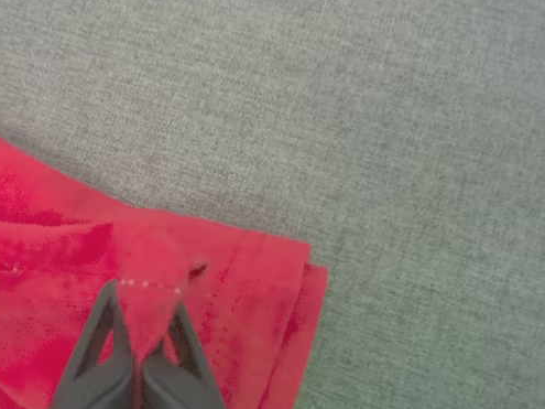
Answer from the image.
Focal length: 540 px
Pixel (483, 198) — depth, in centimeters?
17.2cm
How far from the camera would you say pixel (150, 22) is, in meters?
0.177m
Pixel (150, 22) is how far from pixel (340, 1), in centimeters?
6.3cm
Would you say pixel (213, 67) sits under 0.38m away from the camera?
Yes
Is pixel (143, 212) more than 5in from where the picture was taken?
Yes
